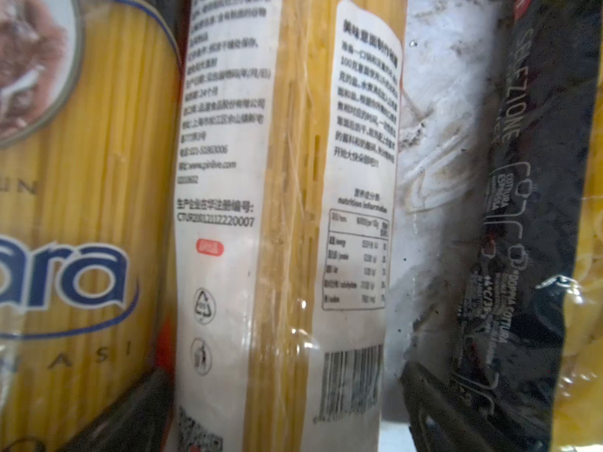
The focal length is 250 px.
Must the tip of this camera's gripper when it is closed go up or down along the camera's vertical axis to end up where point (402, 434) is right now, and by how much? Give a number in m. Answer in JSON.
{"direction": "down", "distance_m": 0.037}

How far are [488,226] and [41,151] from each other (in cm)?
15.8

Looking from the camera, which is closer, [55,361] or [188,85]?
[55,361]

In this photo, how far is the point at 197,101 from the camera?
0.274 feet

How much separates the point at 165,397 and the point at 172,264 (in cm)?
4.6

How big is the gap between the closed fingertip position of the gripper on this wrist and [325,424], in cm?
2.1

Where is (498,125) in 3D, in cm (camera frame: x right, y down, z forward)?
(8.8, -4.2, 12.3)

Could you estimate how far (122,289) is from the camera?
0.073 m

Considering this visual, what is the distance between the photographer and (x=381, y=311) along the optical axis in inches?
3.57

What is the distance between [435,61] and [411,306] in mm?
117

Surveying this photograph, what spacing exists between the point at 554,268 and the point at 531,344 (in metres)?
0.026

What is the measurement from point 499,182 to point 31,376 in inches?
6.76

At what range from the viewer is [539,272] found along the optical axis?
0.097 m

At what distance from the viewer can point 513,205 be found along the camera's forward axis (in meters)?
0.108

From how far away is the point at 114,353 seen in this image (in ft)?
0.235

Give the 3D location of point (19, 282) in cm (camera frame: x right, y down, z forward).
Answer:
(-7.4, 1.4, 6.1)

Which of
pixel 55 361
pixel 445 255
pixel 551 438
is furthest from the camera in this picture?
pixel 445 255

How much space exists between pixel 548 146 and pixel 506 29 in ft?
0.293

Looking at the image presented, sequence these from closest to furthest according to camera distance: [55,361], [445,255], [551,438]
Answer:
1. [55,361]
2. [551,438]
3. [445,255]

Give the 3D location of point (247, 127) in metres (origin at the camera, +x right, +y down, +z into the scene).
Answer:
(-0.017, -0.028, 0.078)

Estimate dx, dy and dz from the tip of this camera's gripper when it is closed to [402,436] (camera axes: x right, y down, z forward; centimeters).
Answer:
(5.4, 3.7, 2.7)

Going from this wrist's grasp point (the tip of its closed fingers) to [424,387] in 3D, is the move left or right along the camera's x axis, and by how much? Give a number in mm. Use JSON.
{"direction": "right", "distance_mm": 46}

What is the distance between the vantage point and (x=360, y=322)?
3.28 inches

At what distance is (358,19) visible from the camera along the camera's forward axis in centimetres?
8.6

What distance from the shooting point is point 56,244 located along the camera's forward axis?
6.5cm

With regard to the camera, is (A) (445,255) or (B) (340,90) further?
(A) (445,255)
